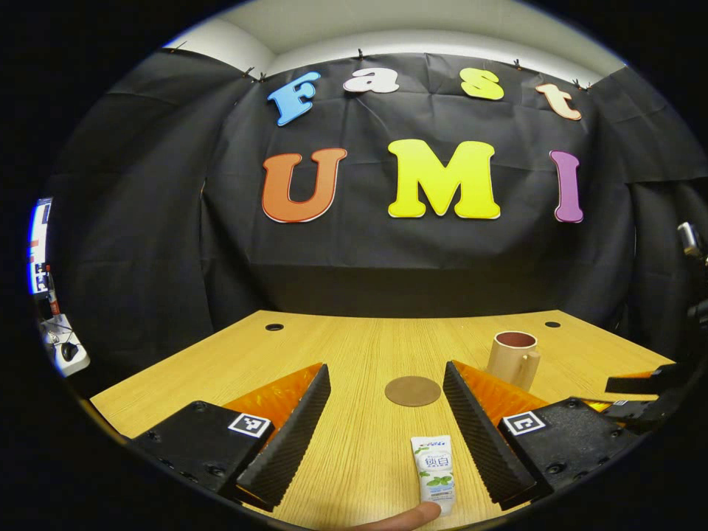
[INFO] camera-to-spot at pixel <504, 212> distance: 24.5 inches
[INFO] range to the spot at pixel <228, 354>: 16.7 inches
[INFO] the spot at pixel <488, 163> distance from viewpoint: 24.2 inches
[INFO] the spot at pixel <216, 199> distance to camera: 28.1 inches
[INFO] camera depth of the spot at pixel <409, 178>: 26.4 inches
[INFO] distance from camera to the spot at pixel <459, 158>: 25.0 inches
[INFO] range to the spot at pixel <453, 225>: 25.8 inches
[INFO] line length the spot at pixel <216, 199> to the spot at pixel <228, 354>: 23.6 inches
